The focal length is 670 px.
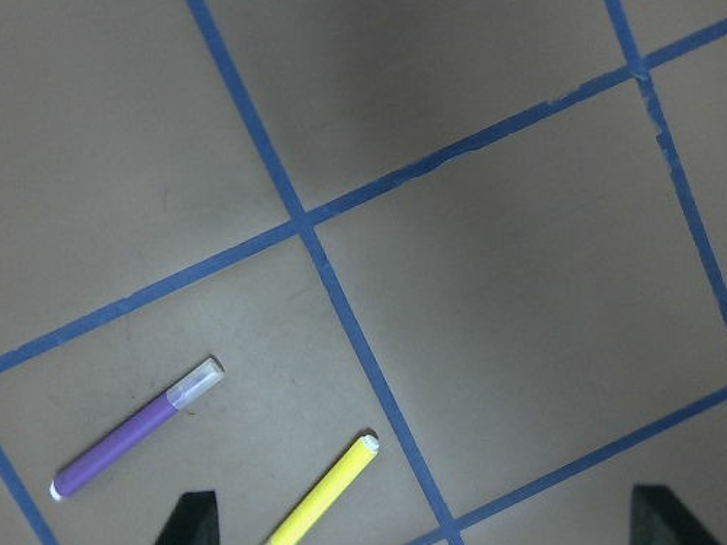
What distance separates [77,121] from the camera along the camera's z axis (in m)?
0.409

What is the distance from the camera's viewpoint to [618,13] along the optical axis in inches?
16.89

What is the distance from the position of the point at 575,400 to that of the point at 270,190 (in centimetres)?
25.4

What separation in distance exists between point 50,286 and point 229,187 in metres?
0.128

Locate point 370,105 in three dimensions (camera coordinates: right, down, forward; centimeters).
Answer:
(0.5, -10.6, 42.4)

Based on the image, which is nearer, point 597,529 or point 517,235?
point 517,235

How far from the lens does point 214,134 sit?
0.418m

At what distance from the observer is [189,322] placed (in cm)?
43.5

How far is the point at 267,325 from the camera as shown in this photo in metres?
0.440

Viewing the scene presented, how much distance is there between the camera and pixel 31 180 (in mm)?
412

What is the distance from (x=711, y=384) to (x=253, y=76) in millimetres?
379

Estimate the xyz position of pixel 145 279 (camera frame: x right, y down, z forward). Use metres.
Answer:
(-0.138, 0.004, 0.428)

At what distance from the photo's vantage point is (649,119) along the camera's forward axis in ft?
1.450

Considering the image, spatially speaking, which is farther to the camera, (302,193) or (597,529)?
(597,529)

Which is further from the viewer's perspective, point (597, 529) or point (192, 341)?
point (597, 529)

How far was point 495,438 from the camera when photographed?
0.468 metres

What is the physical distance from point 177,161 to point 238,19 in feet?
0.310

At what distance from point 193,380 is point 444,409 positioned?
0.168m

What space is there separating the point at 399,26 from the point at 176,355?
25.3cm

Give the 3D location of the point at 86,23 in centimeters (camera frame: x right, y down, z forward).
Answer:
(-16.6, -14.9, 40.1)

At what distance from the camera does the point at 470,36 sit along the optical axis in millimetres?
423
